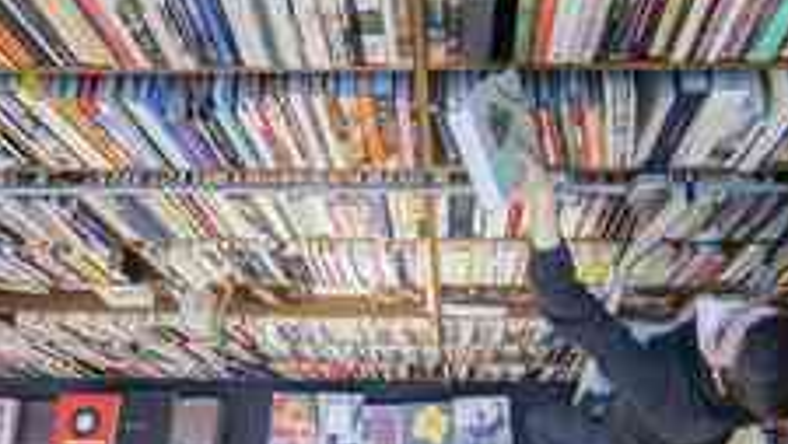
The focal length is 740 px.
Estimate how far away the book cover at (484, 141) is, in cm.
124.0
